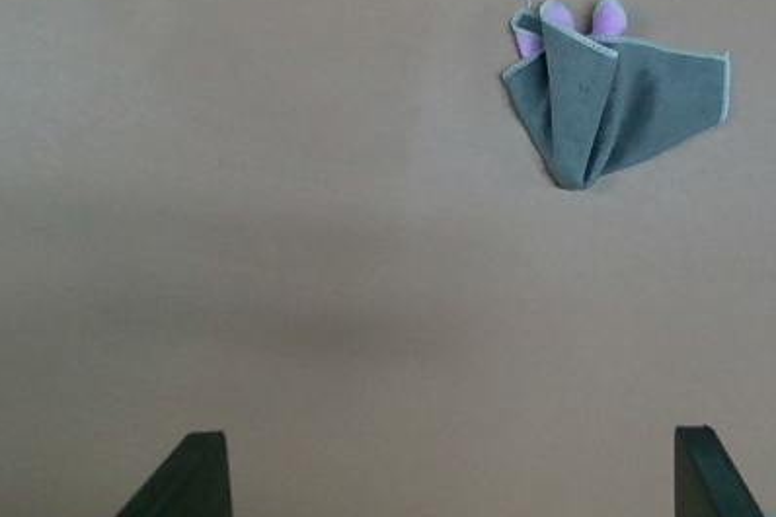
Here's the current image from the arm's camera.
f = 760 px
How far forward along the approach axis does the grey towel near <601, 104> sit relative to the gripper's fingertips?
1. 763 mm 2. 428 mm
2.
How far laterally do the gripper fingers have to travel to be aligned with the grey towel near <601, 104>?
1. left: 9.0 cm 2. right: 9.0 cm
2.
